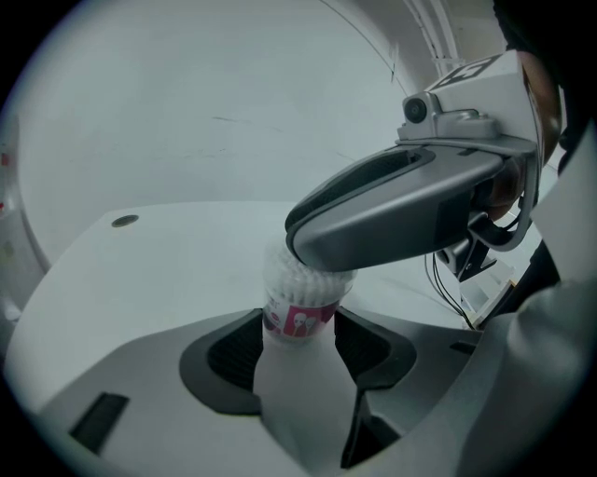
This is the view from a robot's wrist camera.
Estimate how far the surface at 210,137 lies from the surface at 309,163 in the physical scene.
approx 51.4 centimeters

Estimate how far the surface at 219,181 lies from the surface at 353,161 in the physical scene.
approx 88.5 centimeters

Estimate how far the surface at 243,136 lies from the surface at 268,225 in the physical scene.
approx 47.6 centimeters

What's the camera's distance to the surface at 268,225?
About 32.8 centimeters from the camera.

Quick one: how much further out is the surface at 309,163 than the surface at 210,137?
The surface at 309,163 sits 30.8 centimeters further back.

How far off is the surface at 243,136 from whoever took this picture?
50.3 centimeters, roughly.

